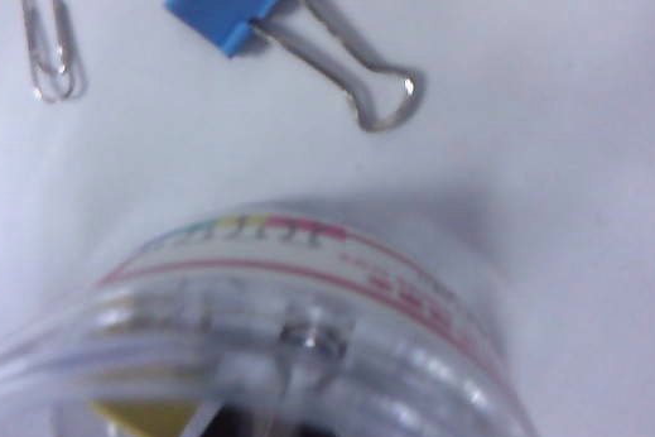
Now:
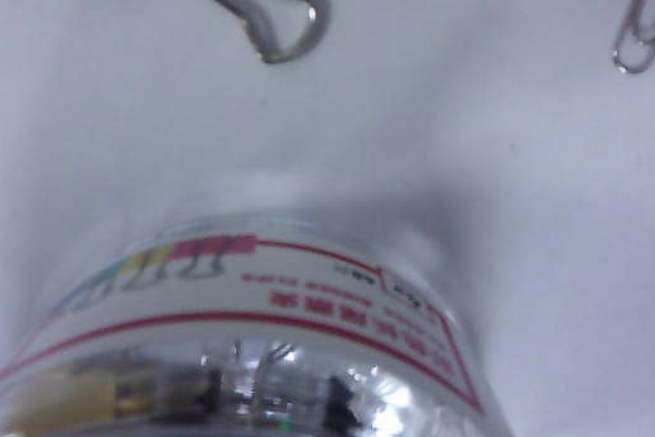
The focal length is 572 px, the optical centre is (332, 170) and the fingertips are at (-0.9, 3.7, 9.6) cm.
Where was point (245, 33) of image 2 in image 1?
[347, 104]
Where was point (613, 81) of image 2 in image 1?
out of view
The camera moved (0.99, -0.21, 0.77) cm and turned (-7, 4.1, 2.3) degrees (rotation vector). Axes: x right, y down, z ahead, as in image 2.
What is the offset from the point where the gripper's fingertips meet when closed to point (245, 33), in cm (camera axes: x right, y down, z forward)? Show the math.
In image 1: (347, 104)
Lens distortion: small
With the camera's turn undone = (347, 104) rotated by (7, -4.1, -2.3) degrees = (302, 32)
Disparity in x = 302 − 245 = 57 px
Pixels from centre = 302 − 332 = -30 px
Depth = (focal length × move right − pixels from centre × move ahead) / disparity = (572 × 0.99 − (-30) × 0.77) / 57 = (566.28 − (-23.1)) / 57 = 589.38 / 57 = 10.3 cm
Right of the camera = (x − centre x) × depth / focal length = (245 − 332) × 10.3 / 572 = -1.6 cm
Down from the camera = (y − centre y) × depth / focal length = (33 − 170) × 10.3 / 572 = -2.5 cm
From the fingertips = (right, down, depth) − fingertips = (-1.6, -2.5, 10.3) − (-0.9, 3.7, 9.6) = (-0.7, -6.2, 0.7) cm
Between the fingers? no
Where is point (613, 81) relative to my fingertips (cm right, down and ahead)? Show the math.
In image 1: out of view, so can't triangulate
Depth by eye ≈ 10.8 cm
Right of the camera = (x − centre x) × depth / focal length = (613 − 332) × 10.8 / 572 = 5.3 cm
Down from the camera = (y − centre y) × depth / focal length = (81 − 170) × 10.8 / 572 = -1.7 cm
From the fingertips = (right, down, depth) − fingertips = (5.3, -1.7, 10.8) − (-0.9, 3.7, 9.6) = (6.2, -5.4, 1.2) cm
Between the fingers? no
